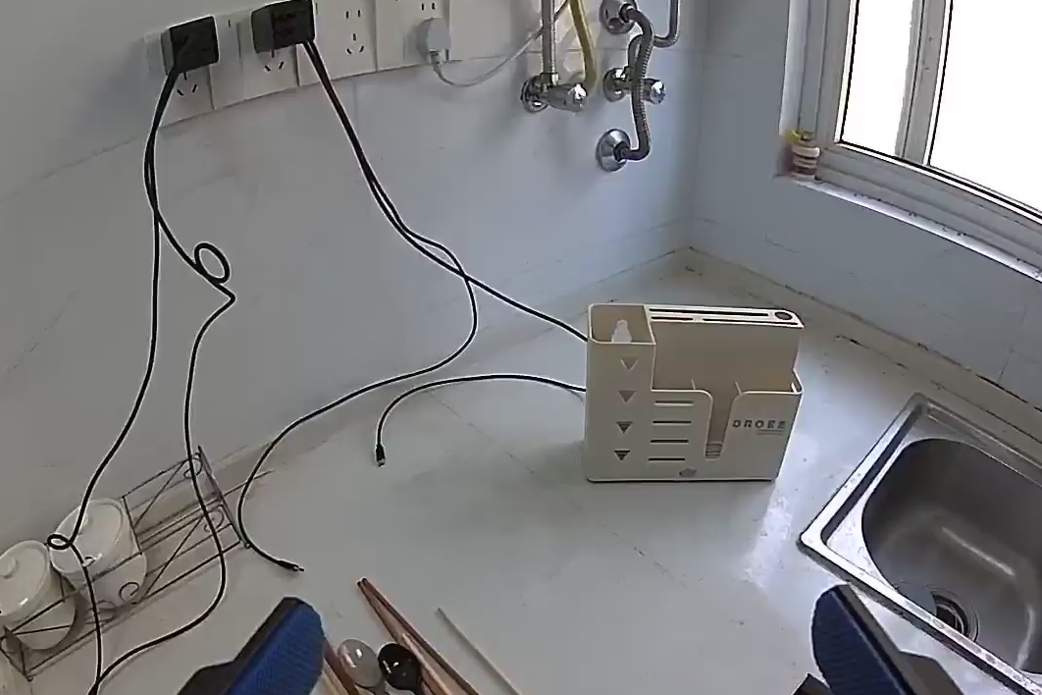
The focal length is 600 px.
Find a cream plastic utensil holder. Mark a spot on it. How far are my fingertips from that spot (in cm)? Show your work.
Where the fingertips would meet: at (569, 593), depth ≈ 13.1 cm
Cream plastic utensil holder: at (690, 400), depth ≈ 56.1 cm
Forward = object depth - fingertip depth = 56.1 - 13.1 = 43.0 cm
Right of the fingertips ≈ 11.3 cm
Down from the fingertips ≈ -6.9 cm
Distance = sqrt(forward^2 + right^2 + down^2) = sqrt(43.0^2 + 11.3^2 + (-6.9)^2) = 45.0 cm
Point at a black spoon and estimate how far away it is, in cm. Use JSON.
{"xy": [401, 669], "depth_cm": 44.8}
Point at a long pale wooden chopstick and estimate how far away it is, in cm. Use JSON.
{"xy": [456, 629], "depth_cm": 49.2}
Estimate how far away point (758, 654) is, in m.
0.470
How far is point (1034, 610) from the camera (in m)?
0.615
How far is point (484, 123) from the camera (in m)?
0.636
